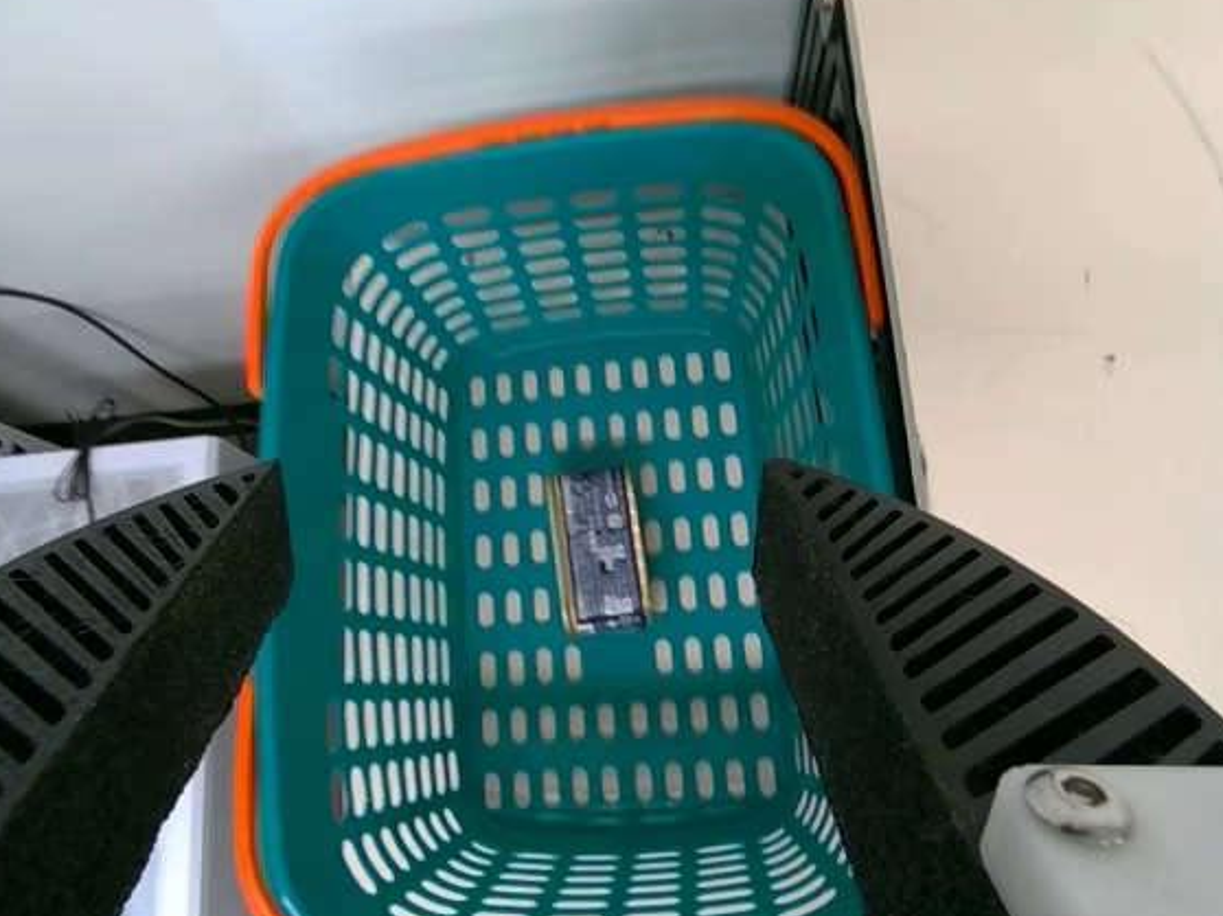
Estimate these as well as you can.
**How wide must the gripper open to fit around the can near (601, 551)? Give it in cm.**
about 5.0cm

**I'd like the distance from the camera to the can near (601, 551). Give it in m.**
about 0.490m

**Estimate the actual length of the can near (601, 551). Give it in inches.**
about 3.6in

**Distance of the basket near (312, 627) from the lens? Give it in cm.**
about 38.2cm

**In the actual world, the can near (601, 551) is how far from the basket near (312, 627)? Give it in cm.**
about 17.4cm

